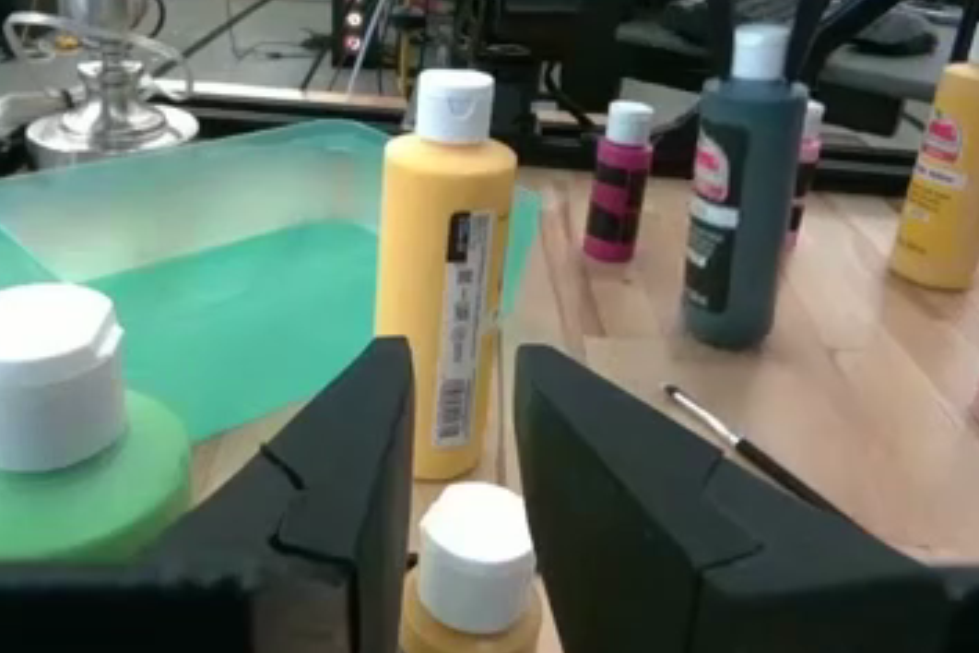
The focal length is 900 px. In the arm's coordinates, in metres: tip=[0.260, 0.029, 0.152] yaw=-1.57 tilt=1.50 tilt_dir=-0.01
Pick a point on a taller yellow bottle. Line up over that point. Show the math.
Taller yellow bottle: at (446, 161)
Going straight down, the gripper lands: below the image
Error right in the image ~ 0.014 m
Error up in the image ~ 0.209 m
Image right, in the arm's axes = (cos(yaw), sin(yaw)) = (cos(-1.57), sin(-1.57)) = (0.001, -1.000)
Image up, in the arm's axes = (-sin(yaw), cos(yaw)) = (1.000, 0.001)
Move = error right * image right + error up * image up = 0.014 * (0.001, -1.000) + 0.209 * (1.000, 0.001) = (0.209, -0.014) m
New position = tip + move = (0.260, 0.029) + (0.209, -0.014) = (0.469, 0.015) m
Length of the move = sqrt(0.209**2 + (-0.014)**2) = 0.209 m
Lined up already (within 0.02 m)? 0.209 >= 0.02, so no
